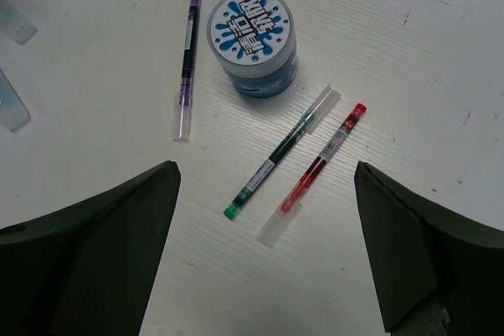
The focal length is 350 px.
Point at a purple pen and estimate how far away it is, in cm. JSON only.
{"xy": [185, 66], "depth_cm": 31.3}
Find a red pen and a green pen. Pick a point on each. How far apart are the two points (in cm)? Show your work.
Red pen: at (318, 171), depth: about 28.8 cm
Green pen: at (281, 152), depth: about 29.2 cm
Gap in the image plane: about 3.5 cm
Depth gap = 29.2 - 28.8 = 0.4 cm
Straight-line distance = sqrt(gap in the image plane^2 + depth gap^2) = sqrt(3.5^2 + 0.4^2) = 3.5 cm
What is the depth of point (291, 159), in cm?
29.5
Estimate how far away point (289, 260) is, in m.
0.28
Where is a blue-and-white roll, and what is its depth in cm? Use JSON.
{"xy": [253, 42], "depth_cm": 24.5}
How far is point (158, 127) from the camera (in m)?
0.31
